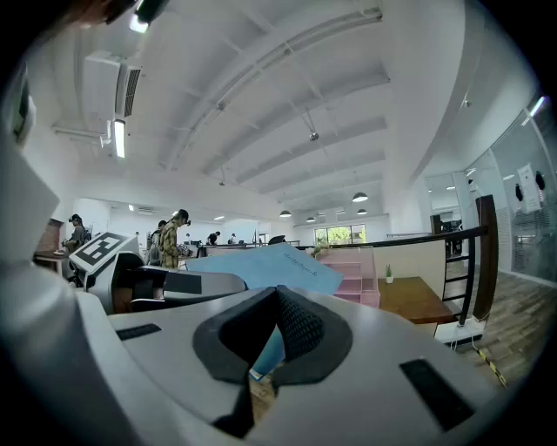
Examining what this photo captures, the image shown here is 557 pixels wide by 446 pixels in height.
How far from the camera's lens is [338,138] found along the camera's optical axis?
2896 millimetres

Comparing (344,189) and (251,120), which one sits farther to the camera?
(344,189)

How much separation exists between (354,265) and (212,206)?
5.135 m

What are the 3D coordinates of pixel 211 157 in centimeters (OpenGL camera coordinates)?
(-198.7, 190.0, -348.0)

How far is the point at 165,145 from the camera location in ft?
7.895

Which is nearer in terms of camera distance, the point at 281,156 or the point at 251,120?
the point at 251,120

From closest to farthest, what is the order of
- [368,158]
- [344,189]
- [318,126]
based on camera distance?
[318,126], [368,158], [344,189]

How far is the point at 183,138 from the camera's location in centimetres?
230.6

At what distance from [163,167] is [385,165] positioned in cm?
720.9

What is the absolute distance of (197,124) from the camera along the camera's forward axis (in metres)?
2.038

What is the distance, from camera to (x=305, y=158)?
3911 millimetres

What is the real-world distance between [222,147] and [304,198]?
395.3 centimetres

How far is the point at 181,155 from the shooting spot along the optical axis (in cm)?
272.7

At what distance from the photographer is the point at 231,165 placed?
4.126 m

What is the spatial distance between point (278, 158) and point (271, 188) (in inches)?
68.25

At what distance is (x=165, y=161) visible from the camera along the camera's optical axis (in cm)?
296.9

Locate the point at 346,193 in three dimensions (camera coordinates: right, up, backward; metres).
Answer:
(3.075, 1.186, -5.369)

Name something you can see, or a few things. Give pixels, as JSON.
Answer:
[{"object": "notebook", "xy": [270, 265]}]
